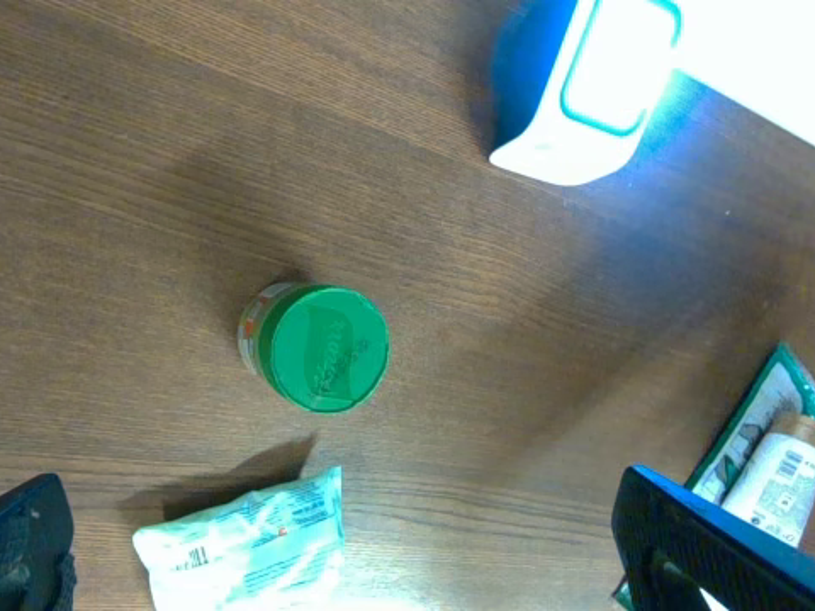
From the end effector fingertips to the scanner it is 346 mm.
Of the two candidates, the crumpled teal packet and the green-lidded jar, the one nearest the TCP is the green-lidded jar.
